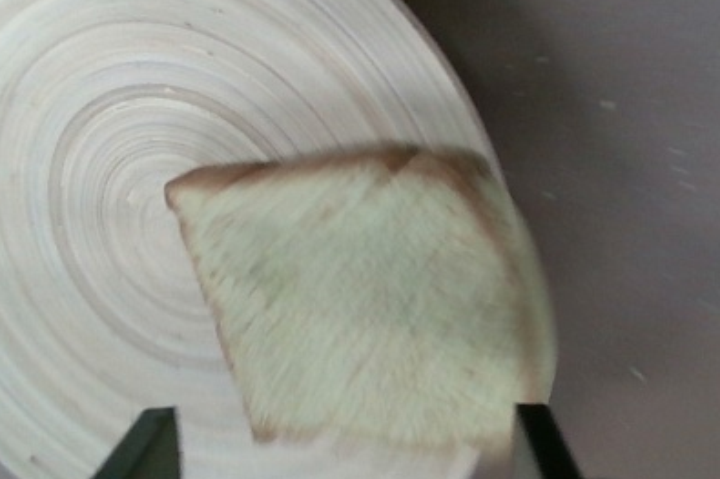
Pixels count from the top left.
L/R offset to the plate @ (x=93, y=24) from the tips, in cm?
Roughly 10.2 cm to the left for the plate @ (x=93, y=24).
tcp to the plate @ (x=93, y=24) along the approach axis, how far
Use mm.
117 mm from the fingertips.
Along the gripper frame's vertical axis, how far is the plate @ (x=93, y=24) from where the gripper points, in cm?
In the gripper's frame, the vertical correction needed to align with the plate @ (x=93, y=24) is 10.3 cm up.
